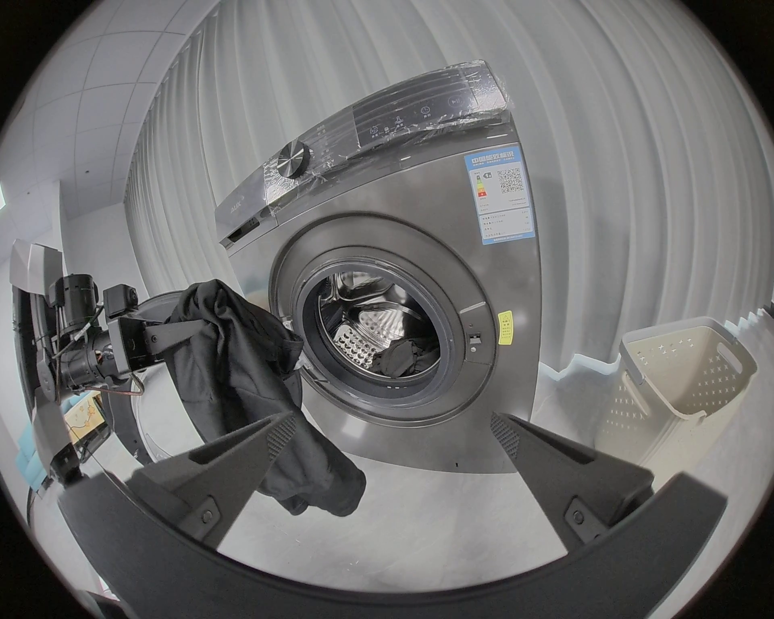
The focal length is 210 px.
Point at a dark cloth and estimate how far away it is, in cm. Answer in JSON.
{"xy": [406, 358], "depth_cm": 47.8}
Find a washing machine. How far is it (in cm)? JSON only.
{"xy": [388, 231], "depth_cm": 27.9}
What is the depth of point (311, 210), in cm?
29.1
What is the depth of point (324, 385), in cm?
49.0
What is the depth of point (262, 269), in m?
0.386
